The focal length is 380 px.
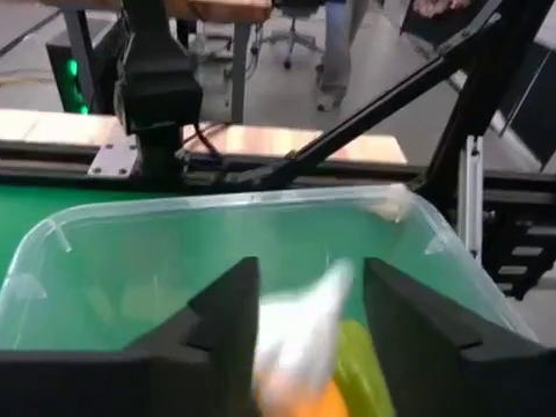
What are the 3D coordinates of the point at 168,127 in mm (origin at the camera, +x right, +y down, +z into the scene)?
(-121, -89, 418)

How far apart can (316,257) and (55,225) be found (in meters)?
0.17

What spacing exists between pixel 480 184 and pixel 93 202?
45.6 centimetres

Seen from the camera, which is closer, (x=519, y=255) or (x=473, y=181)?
(x=473, y=181)

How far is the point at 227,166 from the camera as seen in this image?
50.3 centimetres

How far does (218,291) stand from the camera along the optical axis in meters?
0.08

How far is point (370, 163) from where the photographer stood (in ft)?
1.76

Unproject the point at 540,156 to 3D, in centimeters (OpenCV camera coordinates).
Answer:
(166.3, -32.7, 234.4)

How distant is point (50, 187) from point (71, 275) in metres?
0.30

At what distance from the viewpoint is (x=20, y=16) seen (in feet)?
11.46

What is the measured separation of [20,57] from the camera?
2846mm

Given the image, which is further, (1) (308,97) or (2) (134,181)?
(1) (308,97)

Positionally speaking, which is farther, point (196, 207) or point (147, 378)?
point (196, 207)

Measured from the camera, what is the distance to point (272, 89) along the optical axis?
279.5 cm

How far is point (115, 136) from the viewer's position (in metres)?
0.53

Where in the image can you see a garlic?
(298, 330)

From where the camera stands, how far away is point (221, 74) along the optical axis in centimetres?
275.4

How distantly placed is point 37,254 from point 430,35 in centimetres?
407.6
